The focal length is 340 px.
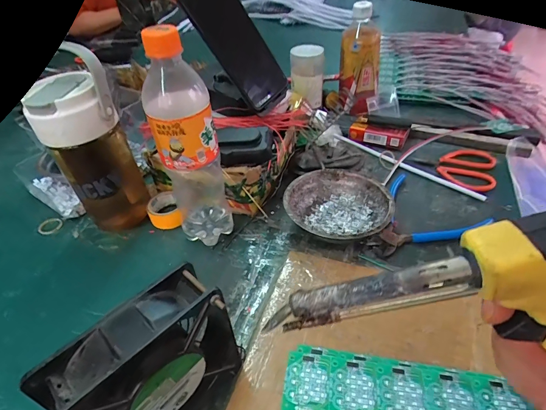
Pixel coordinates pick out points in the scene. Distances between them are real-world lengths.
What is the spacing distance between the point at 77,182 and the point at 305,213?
0.277 m

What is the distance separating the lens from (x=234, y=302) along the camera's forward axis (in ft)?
1.192

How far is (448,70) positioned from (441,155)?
343mm

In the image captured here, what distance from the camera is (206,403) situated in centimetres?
29.0

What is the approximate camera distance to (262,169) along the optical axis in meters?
0.435

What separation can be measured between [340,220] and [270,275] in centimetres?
11.5

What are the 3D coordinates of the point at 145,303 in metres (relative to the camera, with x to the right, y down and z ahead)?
(-0.085, 0.066, 0.229)

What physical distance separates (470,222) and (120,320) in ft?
1.323

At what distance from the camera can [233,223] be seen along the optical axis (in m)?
0.447

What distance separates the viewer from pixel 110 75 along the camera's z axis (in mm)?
486

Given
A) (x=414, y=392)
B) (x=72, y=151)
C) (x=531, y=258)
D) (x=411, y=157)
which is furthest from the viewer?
(x=411, y=157)

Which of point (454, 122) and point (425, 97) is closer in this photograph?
point (454, 122)

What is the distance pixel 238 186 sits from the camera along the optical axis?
0.434 m

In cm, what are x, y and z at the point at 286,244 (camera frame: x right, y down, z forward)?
(1.6, 4.8, 42.0)

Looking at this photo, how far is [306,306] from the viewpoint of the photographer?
166 mm

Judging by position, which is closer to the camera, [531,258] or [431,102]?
[531,258]

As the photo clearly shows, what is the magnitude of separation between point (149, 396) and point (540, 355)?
0.778ft

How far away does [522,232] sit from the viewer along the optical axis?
149 mm

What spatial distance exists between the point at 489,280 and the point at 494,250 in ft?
0.043

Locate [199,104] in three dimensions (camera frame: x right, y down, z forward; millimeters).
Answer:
(-69, -94, 320)

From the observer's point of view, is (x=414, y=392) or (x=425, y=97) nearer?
(x=414, y=392)

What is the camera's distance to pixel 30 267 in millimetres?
421

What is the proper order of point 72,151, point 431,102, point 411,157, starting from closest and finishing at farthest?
1. point 72,151
2. point 411,157
3. point 431,102
